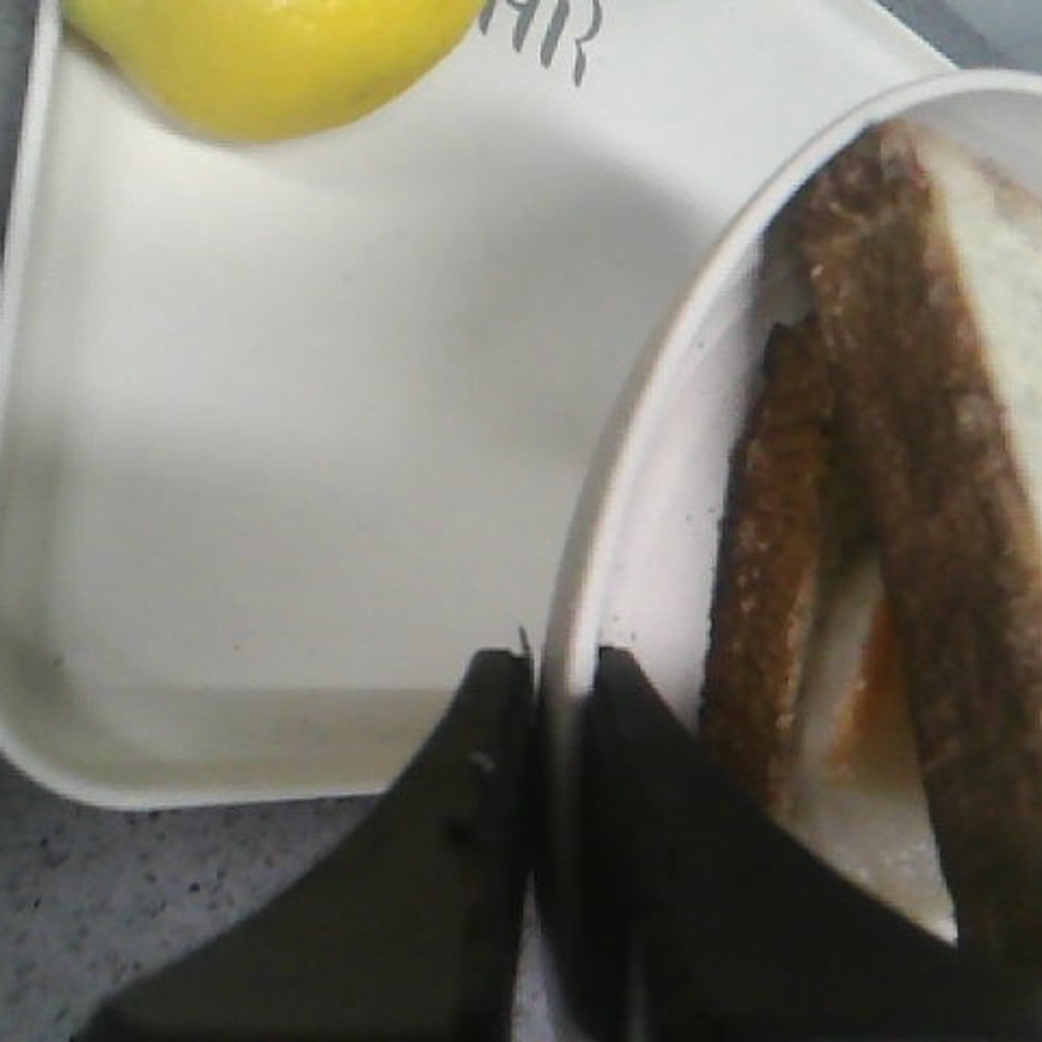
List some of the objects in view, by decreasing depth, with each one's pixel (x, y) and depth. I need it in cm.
yellow lemon: [246, 70], 17.8 cm
bread slice: [804, 708], 14.6 cm

